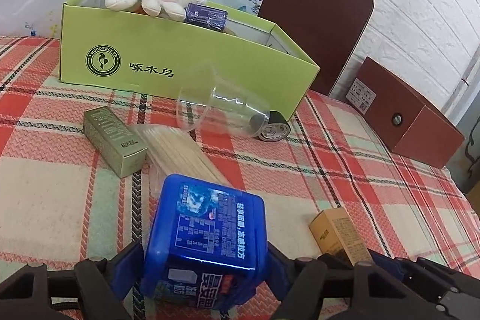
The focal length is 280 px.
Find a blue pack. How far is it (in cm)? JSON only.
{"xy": [205, 259], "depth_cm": 11.2}
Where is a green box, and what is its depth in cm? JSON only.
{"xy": [103, 44], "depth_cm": 23.3}
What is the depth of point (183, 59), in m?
0.257
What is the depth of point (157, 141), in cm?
21.4
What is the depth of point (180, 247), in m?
0.113
